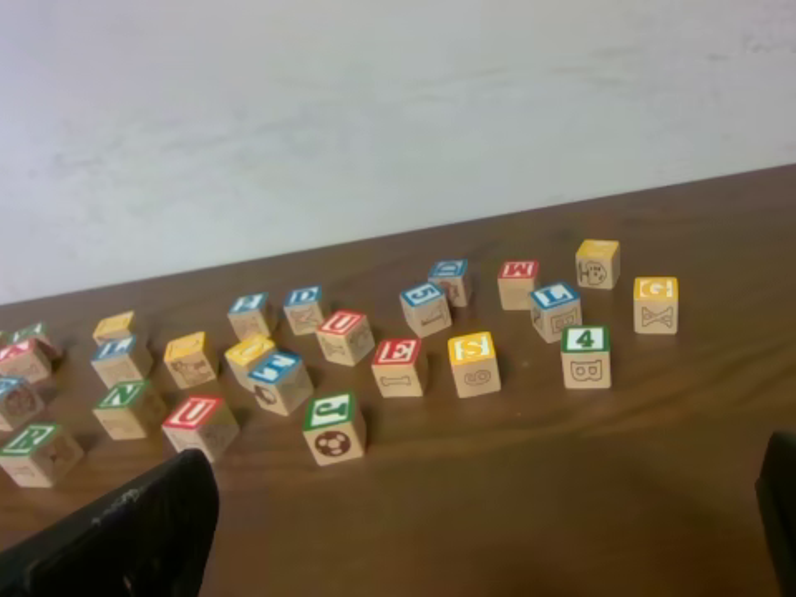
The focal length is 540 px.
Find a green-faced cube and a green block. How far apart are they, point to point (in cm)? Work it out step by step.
Green-faced cube: at (586, 339), depth ≈ 34.9 cm
Green block: at (332, 412), depth ≈ 33.1 cm
Gap across the image ≈ 16.5 cm
Depth gap = 34.9 - 33.1 = 1.8 cm
Straight-line distance = √(gap across the image² + depth gap²) = √(16.5² + 1.8²) = 16.6 cm
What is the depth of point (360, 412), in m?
0.347
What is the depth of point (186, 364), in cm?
41.9
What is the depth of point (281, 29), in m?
0.511
